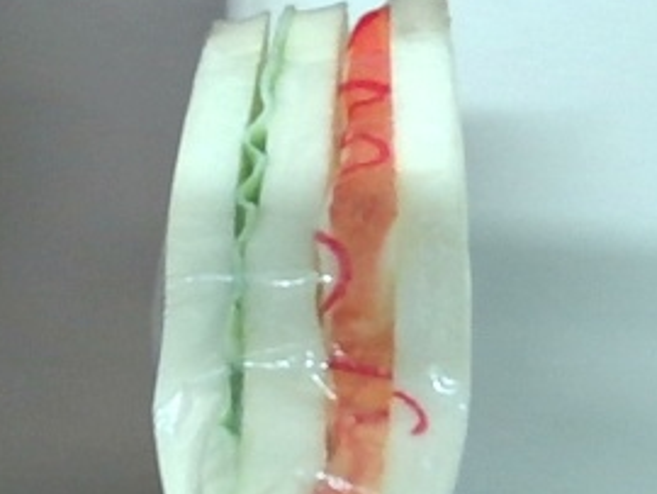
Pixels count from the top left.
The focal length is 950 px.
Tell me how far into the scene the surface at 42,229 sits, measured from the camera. 0.338 m
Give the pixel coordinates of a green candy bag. The camera can't see the green candy bag from here.
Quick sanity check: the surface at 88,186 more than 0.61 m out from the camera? no
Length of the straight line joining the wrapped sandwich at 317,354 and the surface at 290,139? 0.041 m
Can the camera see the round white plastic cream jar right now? no
